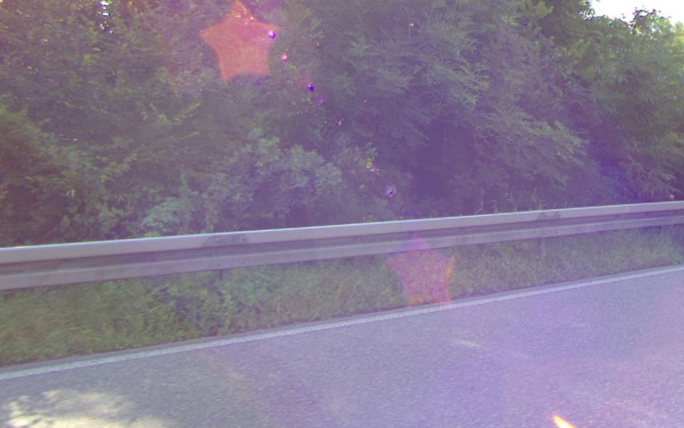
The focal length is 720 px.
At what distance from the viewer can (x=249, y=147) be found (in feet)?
27.2

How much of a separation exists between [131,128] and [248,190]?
161cm

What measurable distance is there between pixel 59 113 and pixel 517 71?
639 centimetres

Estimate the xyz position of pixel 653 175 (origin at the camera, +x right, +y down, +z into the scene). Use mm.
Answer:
(4566, -551, 10435)

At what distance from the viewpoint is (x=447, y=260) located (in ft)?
25.8

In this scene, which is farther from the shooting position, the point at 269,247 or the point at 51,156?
the point at 51,156

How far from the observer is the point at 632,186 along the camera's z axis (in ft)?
34.2

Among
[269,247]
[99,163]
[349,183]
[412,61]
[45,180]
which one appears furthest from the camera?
[349,183]

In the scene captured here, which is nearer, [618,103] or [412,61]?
[412,61]

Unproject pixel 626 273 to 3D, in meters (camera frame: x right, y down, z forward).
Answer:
(3.22, 0.63, 8.15)

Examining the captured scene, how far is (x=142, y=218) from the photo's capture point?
24.0ft

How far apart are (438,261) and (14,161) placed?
188 inches

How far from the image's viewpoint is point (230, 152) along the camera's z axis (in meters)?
8.88

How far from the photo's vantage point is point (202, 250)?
6.21 metres

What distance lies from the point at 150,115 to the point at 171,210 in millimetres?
1243

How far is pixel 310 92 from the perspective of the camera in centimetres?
992

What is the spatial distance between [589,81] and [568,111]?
1263 mm

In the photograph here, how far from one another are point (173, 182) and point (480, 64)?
16.7 feet

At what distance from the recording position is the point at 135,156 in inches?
324

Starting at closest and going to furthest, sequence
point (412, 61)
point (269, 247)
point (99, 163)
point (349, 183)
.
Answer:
point (269, 247) → point (99, 163) → point (412, 61) → point (349, 183)

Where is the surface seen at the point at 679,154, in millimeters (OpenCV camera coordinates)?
(5237, -884, 11001)

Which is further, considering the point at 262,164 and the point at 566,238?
the point at 566,238

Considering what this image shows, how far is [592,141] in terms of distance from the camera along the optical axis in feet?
42.7
